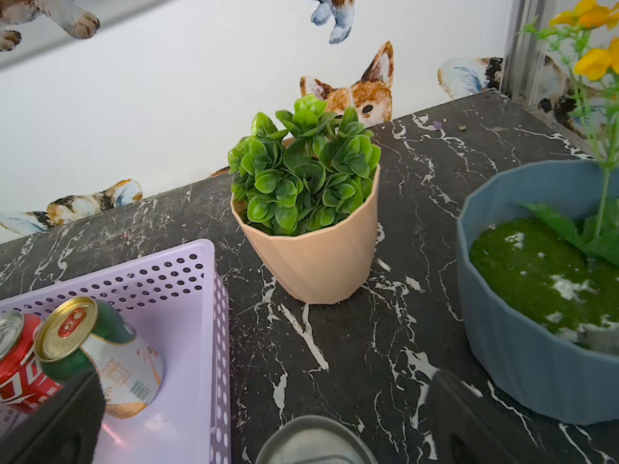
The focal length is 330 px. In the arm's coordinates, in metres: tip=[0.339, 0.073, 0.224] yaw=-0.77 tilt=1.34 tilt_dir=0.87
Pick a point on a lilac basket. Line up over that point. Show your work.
Lilac basket: at (169, 446)
Spot straight below the gripper: (317, 459)
Gap right in the image ≈ -0.158 m
Gap up in the image ≈ 0.053 m
Image right, in the arm's axes = (cos(yaw), sin(yaw)) = (cos(-0.77), sin(-0.77)) = (0.718, -0.696)
Image up, in the arm's axes = (-sin(yaw), cos(yaw)) = (0.696, 0.718)
Move = gap right · image right + gap up · image up = -0.158 · (0.718, -0.696) + 0.053 · (0.696, 0.718) = (-0.077, 0.148) m
Goal = tip + move = (0.339, 0.073) + (-0.077, 0.148) = (0.262, 0.221) m
Length of the move = √((-0.077)² + 0.148²) = 0.167 m
Lined up before moving (within 0.02 m)? 0.167 ≥ 0.02, so no
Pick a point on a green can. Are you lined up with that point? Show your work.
Green can: at (85, 338)
Spot straight below the gripper: (317, 459)
Gap right in the image ≈ -0.183 m
Gap up in the image ≈ 0.094 m
Image right, in the arm's axes = (cos(yaw), sin(yaw)) = (cos(-0.77), sin(-0.77)) = (0.718, -0.696)
Image up, in the arm's axes = (-sin(yaw), cos(yaw)) = (0.696, 0.718)
Move = gap right · image right + gap up · image up = -0.183 · (0.718, -0.696) + 0.094 · (0.696, 0.718) = (-0.066, 0.195) m
Goal = tip + move = (0.339, 0.073) + (-0.066, 0.195) = (0.273, 0.268) m
Length of the move = √((-0.066)² + 0.195²) = 0.206 m
Lined up (within 0.02 m)? 0.206 ≥ 0.02, so no
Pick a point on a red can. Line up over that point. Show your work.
Red can: at (0, 365)
Spot straight below the gripper: (317, 459)
Gap right in the image ≈ -0.266 m
Gap up in the image ≈ 0.086 m
Image right, in the arm's axes = (cos(yaw), sin(yaw)) = (cos(-0.77), sin(-0.77)) = (0.718, -0.696)
Image up, in the arm's axes = (-sin(yaw), cos(yaw)) = (0.696, 0.718)
Move = gap right · image right + gap up · image up = -0.266 · (0.718, -0.696) + 0.086 · (0.696, 0.718) = (-0.131, 0.247) m
Goal = tip + move = (0.339, 0.073) + (-0.131, 0.247) = (0.208, 0.320) m
Length of the move = √((-0.131)² + 0.247²) = 0.280 m
Lined up before moving (within 0.02 m)? 0.280 ≥ 0.02, so no
